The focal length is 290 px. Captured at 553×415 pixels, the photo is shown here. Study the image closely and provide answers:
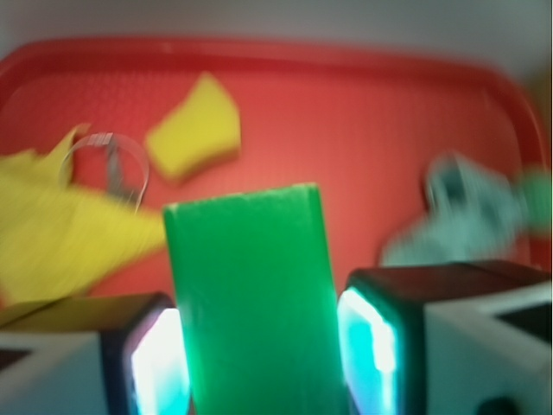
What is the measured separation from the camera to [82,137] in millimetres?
185
